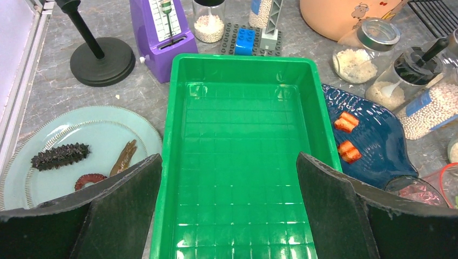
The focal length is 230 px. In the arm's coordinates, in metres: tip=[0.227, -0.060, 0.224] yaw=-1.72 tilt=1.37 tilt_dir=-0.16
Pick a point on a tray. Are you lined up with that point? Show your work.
Tray: at (243, 162)
Spot straight below the gripper: (221, 214)
Offset right in the picture: about 0.033 m
Offset up in the picture: about 0.081 m
Picture right, in the arm's axes = (cos(yaw), sin(yaw)) = (cos(-1.72), sin(-1.72)) = (-0.149, -0.989)
Picture up, in the arm's axes = (-sin(yaw), cos(yaw)) = (0.989, -0.149)
Move = offset right * picture right + offset up * picture up = 0.033 * (-0.149, -0.989) + 0.081 * (0.989, -0.149) = (0.075, -0.045) m
New position = tip + move = (0.227, -0.060) + (0.075, -0.045) = (0.302, -0.105) m
Length of the move = sqrt(0.075^2 + (-0.045)^2) = 0.087 m
Lined up (within 0.02 m)? 0.087 >= 0.02, so no
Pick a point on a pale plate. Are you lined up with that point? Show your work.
Pale plate: at (70, 181)
Spot straight below the gripper: (221, 214)
Offset right in the picture: about -0.224 m
Offset up in the picture: about 0.042 m
Picture right, in the arm's axes = (cos(yaw), sin(yaw)) = (cos(-1.72), sin(-1.72)) = (-0.149, -0.989)
Picture up, in the arm's axes = (-sin(yaw), cos(yaw)) = (0.989, -0.149)
Move = offset right * picture right + offset up * picture up = -0.224 * (-0.149, -0.989) + 0.042 * (0.989, -0.149) = (0.075, 0.215) m
New position = tip + move = (0.227, -0.060) + (0.075, 0.215) = (0.302, 0.155) m
Length of the move = sqrt(0.075^2 + 0.215^2) = 0.228 m
Lined up (within 0.02 m)? 0.228 >= 0.02, so no
